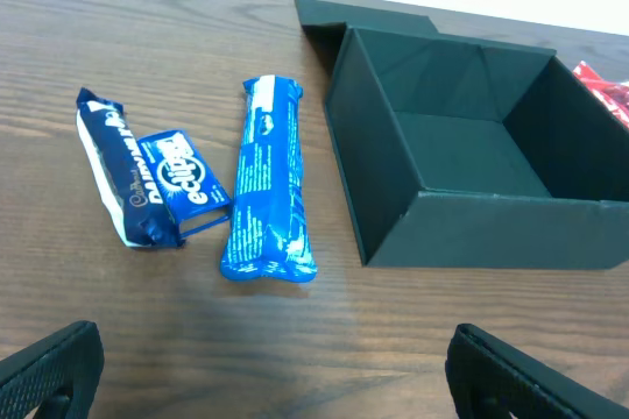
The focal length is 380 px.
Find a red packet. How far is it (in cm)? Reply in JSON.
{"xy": [616, 94], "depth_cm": 39.4}
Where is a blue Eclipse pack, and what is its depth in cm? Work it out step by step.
Location: (192, 192)
Edges: (158, 186), (204, 162)
Size in pixels = √((204 - 158)² + (186 - 162)²) = 52 px
Real size ≈ 3.6 cm
Distance = focal length × real size / size in pixels = 380 × 3.6 / 52 = 26.3 cm
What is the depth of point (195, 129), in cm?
31.7
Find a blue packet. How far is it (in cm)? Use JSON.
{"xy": [267, 249], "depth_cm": 22.1}
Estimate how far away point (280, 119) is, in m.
0.27
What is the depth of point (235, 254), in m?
0.22
